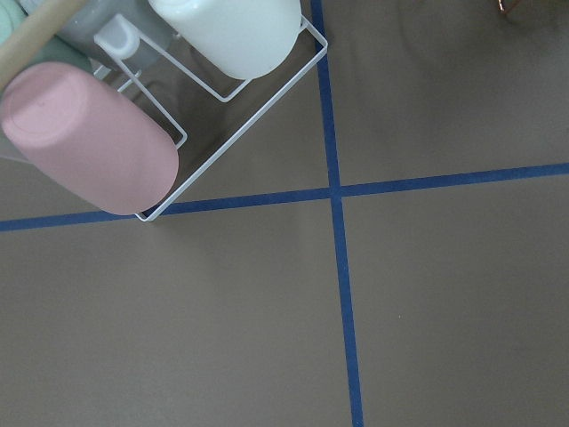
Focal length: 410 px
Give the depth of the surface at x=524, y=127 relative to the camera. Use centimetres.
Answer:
35.8cm.
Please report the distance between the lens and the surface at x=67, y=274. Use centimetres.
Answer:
38.0cm.
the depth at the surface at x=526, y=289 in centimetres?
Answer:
35.7cm.
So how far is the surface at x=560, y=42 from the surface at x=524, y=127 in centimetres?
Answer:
8.1cm.
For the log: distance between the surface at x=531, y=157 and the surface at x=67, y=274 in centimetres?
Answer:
42.8cm.
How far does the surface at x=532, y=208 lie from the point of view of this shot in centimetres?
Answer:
35.7cm.
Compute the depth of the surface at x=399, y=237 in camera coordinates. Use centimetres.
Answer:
36.4cm.
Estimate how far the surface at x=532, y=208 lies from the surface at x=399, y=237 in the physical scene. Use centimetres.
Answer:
11.7cm.
